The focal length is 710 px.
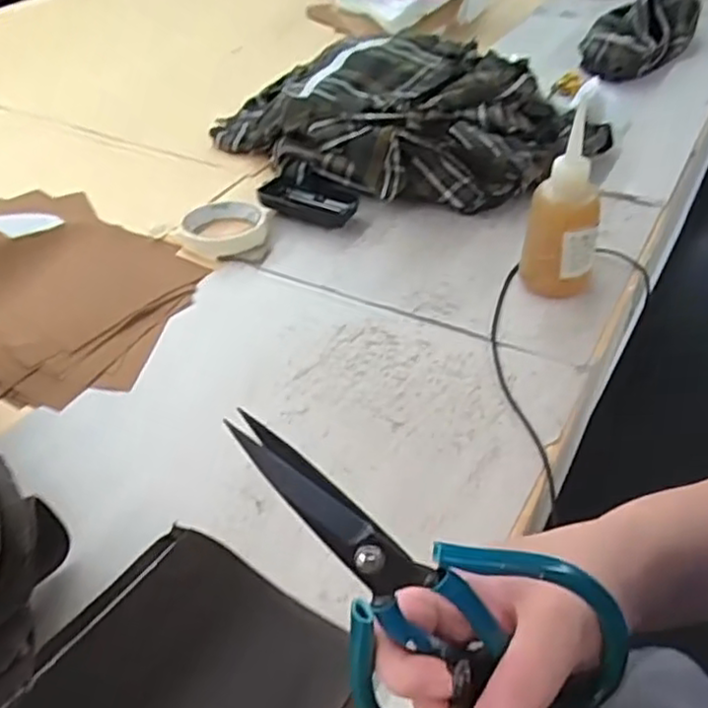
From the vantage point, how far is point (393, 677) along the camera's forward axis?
10.26 inches

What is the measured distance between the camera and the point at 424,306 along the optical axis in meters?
0.643

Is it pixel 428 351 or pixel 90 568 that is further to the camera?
pixel 428 351

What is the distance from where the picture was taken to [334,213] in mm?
761

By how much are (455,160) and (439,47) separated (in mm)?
287

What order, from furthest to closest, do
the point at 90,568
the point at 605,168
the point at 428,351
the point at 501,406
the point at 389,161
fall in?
the point at 605,168, the point at 389,161, the point at 428,351, the point at 501,406, the point at 90,568

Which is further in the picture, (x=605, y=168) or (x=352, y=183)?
(x=605, y=168)

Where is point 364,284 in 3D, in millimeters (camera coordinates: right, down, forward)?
(10, -65, 665)

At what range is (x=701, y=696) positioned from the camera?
1.567 feet

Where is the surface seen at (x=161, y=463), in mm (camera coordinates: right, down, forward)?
(-141, 81, 517)

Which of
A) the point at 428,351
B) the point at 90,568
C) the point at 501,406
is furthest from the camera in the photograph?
the point at 428,351

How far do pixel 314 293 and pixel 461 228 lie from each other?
0.607 feet

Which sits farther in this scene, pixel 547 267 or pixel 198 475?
pixel 547 267

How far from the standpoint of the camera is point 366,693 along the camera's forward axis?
0.275 meters

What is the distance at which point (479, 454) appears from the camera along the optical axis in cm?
50.8

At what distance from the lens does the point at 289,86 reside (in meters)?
0.887

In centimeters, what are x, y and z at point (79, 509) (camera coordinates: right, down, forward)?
(-19.3, 10.9, 49.5)

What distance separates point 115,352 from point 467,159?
407 mm

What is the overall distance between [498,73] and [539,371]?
1.539ft

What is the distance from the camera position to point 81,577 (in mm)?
466

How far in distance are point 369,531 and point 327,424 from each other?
0.283 meters

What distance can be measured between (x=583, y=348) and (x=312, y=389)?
0.228 m

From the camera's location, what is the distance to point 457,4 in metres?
1.276
